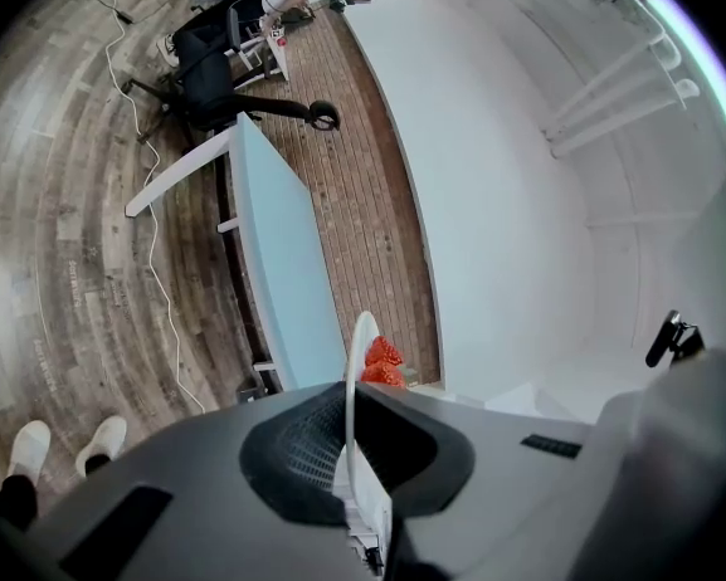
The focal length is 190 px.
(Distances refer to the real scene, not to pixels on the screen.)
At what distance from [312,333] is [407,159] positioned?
1.159 m

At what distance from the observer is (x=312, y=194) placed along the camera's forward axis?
1.176 m

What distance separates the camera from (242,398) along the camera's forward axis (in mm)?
1015

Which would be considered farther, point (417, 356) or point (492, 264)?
point (417, 356)

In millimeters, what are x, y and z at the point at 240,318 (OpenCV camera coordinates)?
(-894, 208, 1231)

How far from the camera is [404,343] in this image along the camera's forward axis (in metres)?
1.305

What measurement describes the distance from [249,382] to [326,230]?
1214 millimetres

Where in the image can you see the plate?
(354, 365)

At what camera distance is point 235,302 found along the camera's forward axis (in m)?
1.213

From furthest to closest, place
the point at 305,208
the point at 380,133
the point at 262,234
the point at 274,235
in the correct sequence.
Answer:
the point at 380,133
the point at 305,208
the point at 274,235
the point at 262,234

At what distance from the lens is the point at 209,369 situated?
0.852 metres

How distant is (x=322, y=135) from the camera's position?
1.132 metres

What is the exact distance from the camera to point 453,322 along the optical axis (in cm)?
115.4

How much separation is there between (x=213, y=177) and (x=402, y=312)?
67.71 inches

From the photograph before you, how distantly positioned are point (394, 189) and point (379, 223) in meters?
0.260

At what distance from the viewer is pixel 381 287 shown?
125.6cm

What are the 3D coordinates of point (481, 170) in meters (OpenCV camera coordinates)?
(0.802, -0.807, 1.051)

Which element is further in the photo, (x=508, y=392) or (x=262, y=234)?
(x=508, y=392)
